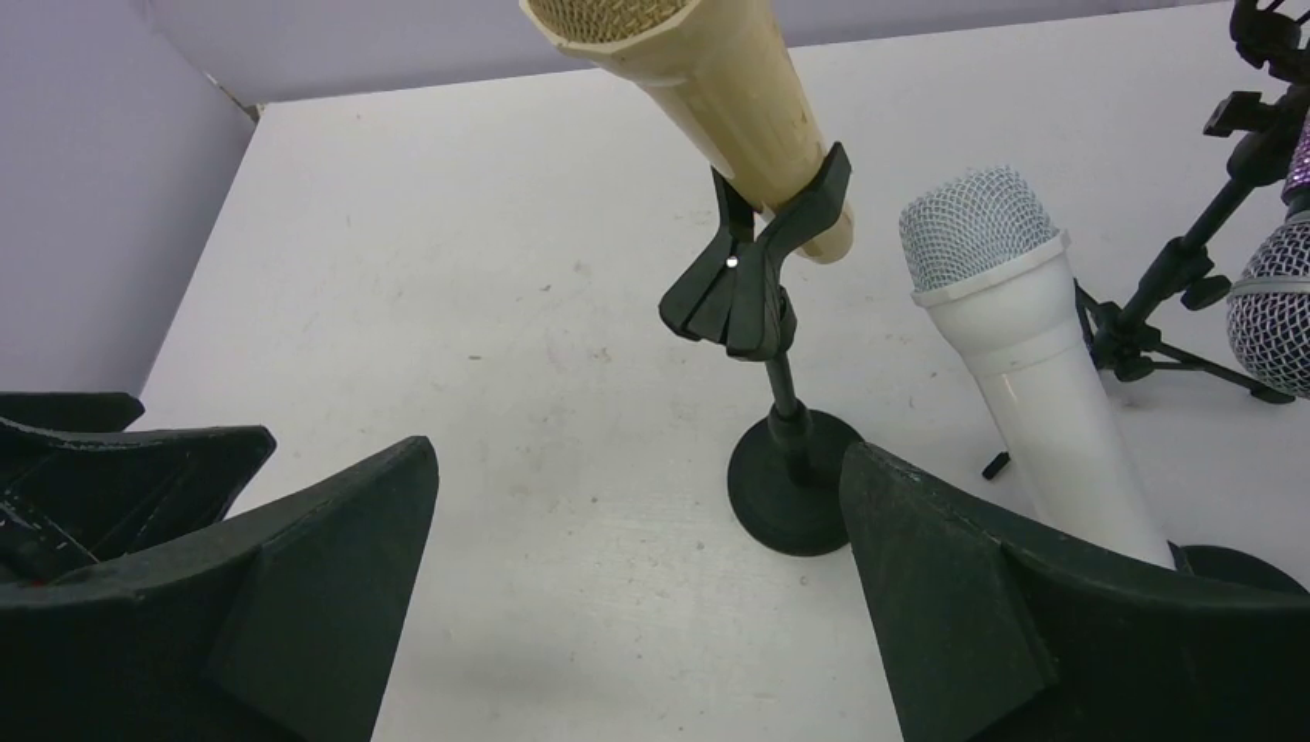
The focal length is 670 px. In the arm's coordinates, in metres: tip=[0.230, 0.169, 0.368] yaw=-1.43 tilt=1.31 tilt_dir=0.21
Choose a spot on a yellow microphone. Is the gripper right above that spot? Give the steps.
Yellow microphone: pixel (697, 50)
Spot straight below the gripper: (776, 606)
Gap right in the image ≈ 0.025 m, after correcting for the viewing angle (in raw pixels, the point is left of the landing spot)
Gap up in the image ≈ 0.067 m
Image right, in the arm's axes = (cos(yaw), sin(yaw)) = (cos(-1.43), sin(-1.43)) = (0.140, -0.990)
Image up, in the arm's axes = (-sin(yaw), cos(yaw)) = (0.990, 0.140)
Move = gap right × image right + gap up × image up = 0.025 × (0.140, -0.990) + 0.067 × (0.990, 0.140) = (0.070, -0.015) m
New position = tip + move = (0.230, 0.169) + (0.070, -0.015) = (0.300, 0.154) m
Length of the move = √(0.070² + (-0.015)²) = 0.072 m
Lined up (within 0.02 m)? 0.072 ≥ 0.02, so no
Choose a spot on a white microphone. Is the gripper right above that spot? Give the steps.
White microphone: pixel (984, 243)
Spot straight below the gripper: (776, 606)
Gap right in the image ≈ 0.095 m
Gap up in the image ≈ 0.073 m
Image right, in the arm's axes = (cos(yaw), sin(yaw)) = (cos(-1.43), sin(-1.43)) = (0.140, -0.990)
Image up, in the arm's axes = (-sin(yaw), cos(yaw)) = (0.990, 0.140)
Move = gap right × image right + gap up × image up = 0.095 × (0.140, -0.990) + 0.073 × (0.990, 0.140) = (0.086, -0.084) m
New position = tip + move = (0.230, 0.169) + (0.086, -0.084) = (0.316, 0.085) m
Length of the move = √(0.086² + (-0.084)²) = 0.120 m
Lined up (within 0.02 m)? 0.120 ≥ 0.02, so no
